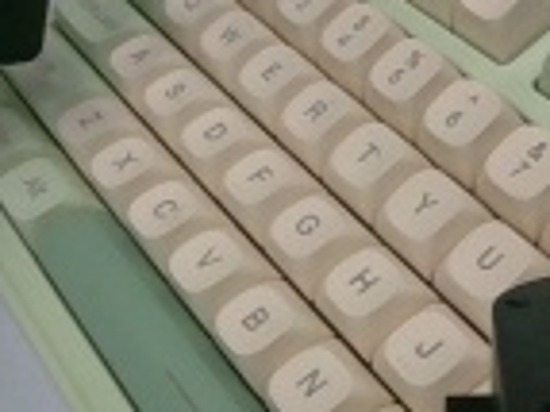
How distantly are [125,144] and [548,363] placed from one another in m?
0.142

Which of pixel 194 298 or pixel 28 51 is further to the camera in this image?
pixel 28 51

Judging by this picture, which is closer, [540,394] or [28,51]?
[540,394]

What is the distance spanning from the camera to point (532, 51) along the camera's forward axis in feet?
0.581

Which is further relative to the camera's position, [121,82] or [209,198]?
[121,82]

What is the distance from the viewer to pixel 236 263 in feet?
0.559

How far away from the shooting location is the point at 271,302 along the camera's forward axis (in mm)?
161

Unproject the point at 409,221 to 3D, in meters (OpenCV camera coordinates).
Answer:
(0.026, 0.003, 0.159)

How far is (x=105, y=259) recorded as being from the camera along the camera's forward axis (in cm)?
18.5

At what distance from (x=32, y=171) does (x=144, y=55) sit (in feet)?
0.125

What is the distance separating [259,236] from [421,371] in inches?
1.98

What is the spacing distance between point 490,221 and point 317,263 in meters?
0.034

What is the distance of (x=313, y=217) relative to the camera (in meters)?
0.169

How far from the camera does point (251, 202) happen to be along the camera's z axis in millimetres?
178

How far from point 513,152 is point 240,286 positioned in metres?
0.058

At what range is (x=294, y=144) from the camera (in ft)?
0.614

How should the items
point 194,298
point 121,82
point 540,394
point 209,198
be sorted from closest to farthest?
point 540,394, point 194,298, point 209,198, point 121,82

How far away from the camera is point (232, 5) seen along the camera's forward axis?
22.1 cm

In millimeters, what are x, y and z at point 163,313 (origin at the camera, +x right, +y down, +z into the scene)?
(-20, 21, 171)

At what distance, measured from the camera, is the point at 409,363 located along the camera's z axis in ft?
0.464

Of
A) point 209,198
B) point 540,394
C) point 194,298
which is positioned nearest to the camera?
point 540,394

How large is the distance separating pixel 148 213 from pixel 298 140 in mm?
35

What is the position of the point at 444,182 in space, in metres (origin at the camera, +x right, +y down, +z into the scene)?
(0.033, -0.005, 0.161)
